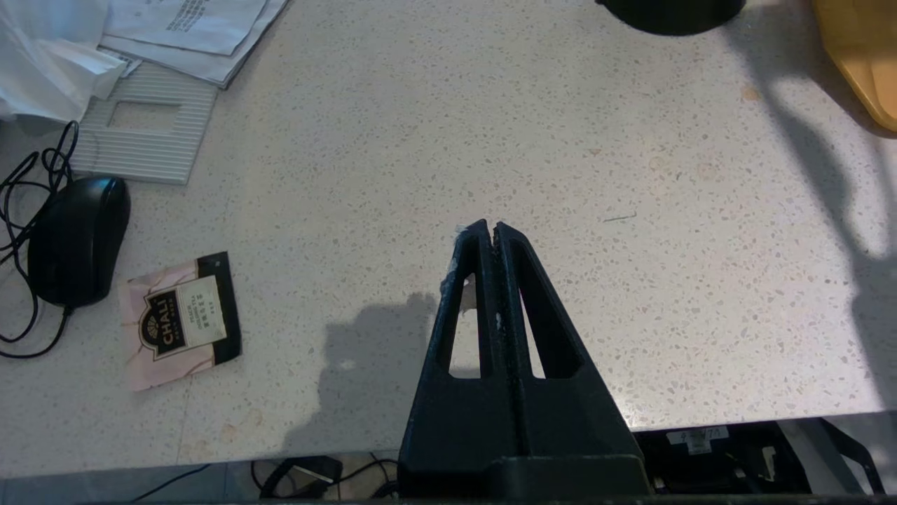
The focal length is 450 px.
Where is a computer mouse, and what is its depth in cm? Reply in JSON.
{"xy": [82, 218], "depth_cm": 37.6}
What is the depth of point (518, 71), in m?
0.395
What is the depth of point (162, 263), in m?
0.384
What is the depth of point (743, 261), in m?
0.326
